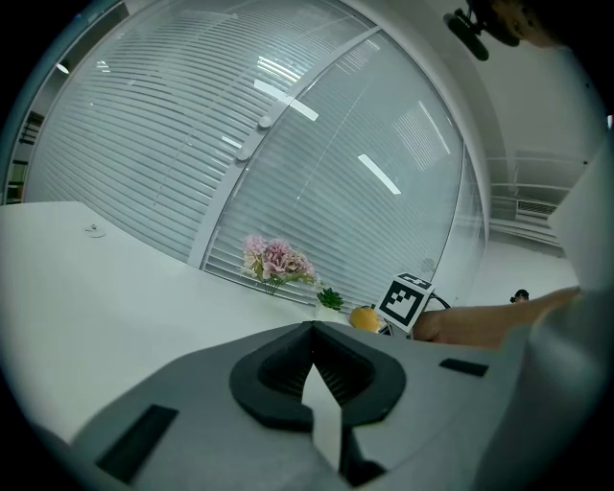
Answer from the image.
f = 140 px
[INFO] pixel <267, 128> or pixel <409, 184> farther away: pixel <409, 184>
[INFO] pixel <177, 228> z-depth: 26.4 centimetres
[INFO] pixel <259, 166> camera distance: 31.8 centimetres
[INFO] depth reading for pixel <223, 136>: 26.1 centimetres
